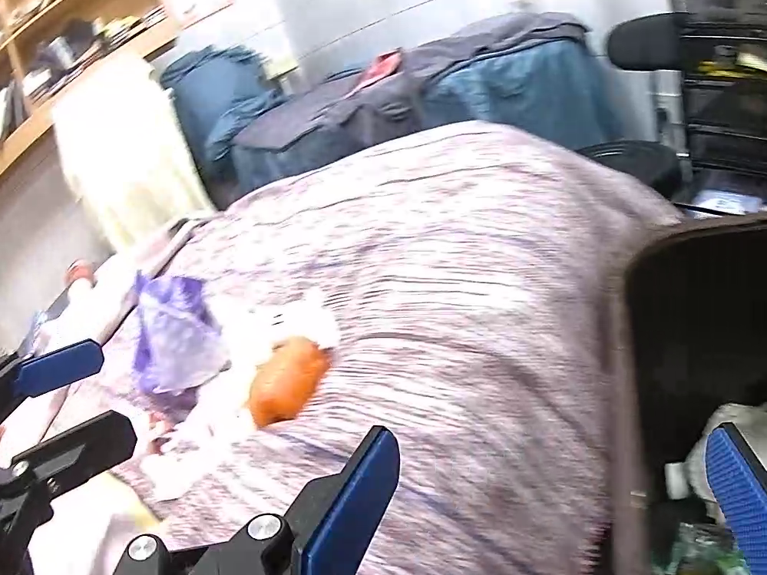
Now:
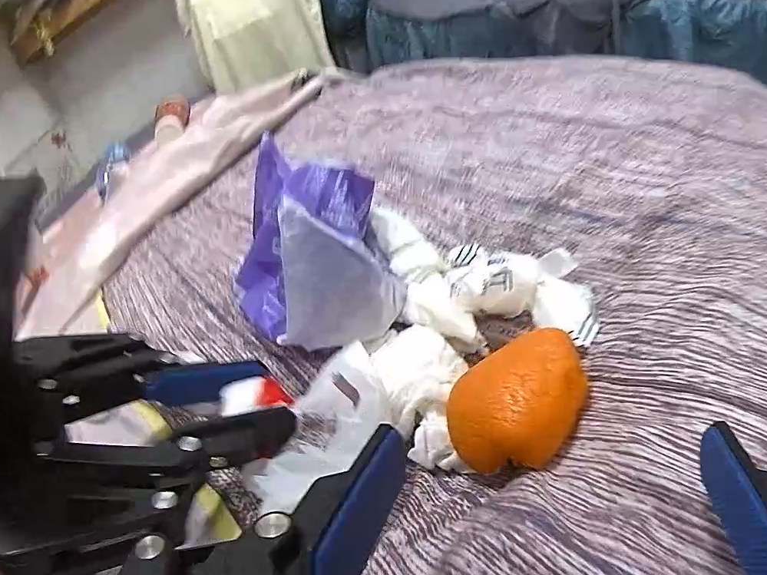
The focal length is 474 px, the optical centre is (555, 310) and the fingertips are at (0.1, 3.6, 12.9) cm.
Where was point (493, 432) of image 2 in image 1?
[256, 398]
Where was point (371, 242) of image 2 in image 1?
[209, 320]
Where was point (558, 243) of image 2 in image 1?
[316, 287]
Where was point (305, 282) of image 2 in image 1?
[163, 349]
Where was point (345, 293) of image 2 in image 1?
[191, 354]
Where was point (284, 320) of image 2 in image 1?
[158, 379]
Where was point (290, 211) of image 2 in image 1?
[146, 304]
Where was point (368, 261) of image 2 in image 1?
[202, 329]
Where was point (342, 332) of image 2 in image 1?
[191, 378]
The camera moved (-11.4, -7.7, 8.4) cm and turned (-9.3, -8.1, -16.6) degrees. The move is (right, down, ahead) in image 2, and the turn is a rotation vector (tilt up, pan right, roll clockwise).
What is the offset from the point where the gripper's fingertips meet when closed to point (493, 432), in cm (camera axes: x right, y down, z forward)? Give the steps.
Match in image 1: (256, 398)
Lens distortion: significant, but it mostly cancels in the depth
With the camera's turn undone = (256, 398) rotated by (9.3, 8.1, 16.6) degrees = (342, 245)
Parallax in y = 245 − 432 = -187 px
Pixels from centre = 245 − 310 = -65 px
Depth = (focal length × move down − pixels from centre × move ahead) / parallax = (474 × (-7.7) − (-65) × 8.4) / (-187) = (-3649.8 − (-546)) / (-187) = -3103.8 / (-187) = 16.6 cm
Right of the camera ≈ -2.3 cm
Down from the camera ≈ 4.4 cm
Offset = (right, down, depth) − fingertips = (-2.3, 4.4, 16.6) − (0.1, 3.6, 12.9) = (-2.4, 0.8, 3.7) cm
Would closing now pinch that exact spot? no
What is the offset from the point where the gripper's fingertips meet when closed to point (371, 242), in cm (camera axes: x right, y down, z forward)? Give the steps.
Match in image 1: (209, 320)
Lens distortion: too large to triangulate
Depth ≈ 24.2 cm
Right of the camera ≈ -10.0 cm
Down from the camera ≈ -3.7 cm
Offset = (right, down, depth) − fingertips = (-10.0, -3.7, 24.2) − (0.1, 3.6, 12.9) = (-10.1, -7.3, 11.3) cm
Would closing now pinch that exact spot? no
